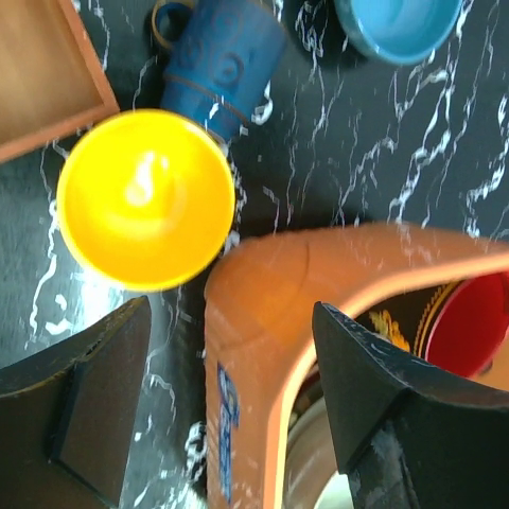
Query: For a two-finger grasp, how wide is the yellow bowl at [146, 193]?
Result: 4.3 inches
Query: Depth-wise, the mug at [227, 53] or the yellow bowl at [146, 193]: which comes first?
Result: The mug
